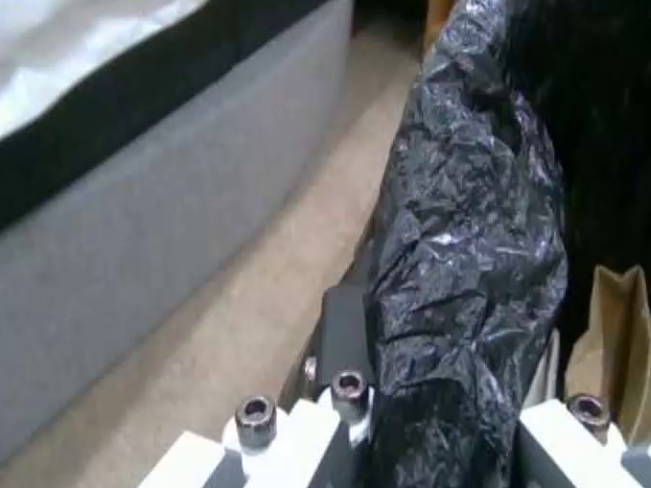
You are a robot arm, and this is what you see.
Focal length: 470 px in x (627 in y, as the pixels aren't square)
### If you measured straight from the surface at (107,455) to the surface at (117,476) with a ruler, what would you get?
~0.9 inches.

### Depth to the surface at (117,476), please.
~18.5 inches.

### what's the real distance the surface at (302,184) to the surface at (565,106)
~26.2 inches.

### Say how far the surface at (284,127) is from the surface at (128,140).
~11.5 inches.

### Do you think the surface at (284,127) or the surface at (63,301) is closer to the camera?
The surface at (63,301).

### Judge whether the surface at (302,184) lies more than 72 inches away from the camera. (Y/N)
N.

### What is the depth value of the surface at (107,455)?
~19.1 inches.

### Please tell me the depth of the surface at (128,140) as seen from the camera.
~19.3 inches.

